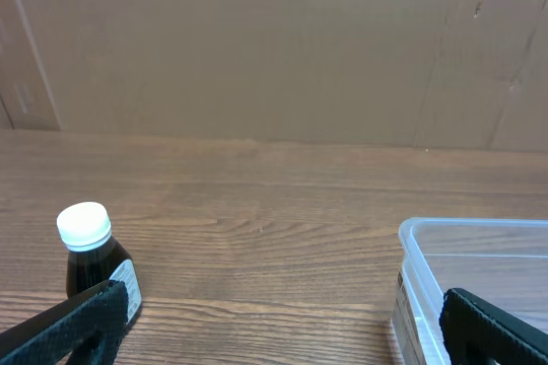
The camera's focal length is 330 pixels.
**Question:** Need the left-right offset of the container @ (529,264) wrt the fingertips. [millimetres] Leave out the unit. Count right as positive.
**Answer:** 218

**Question:** In this image, is the white cap less than 100 millimetres from the tips of the fingers?
**Answer:** Nope

**Question:** how far ahead of the gripper tips is the container @ (529,264) along its axis
[millimetres] Leave out the unit.
**Answer:** 158

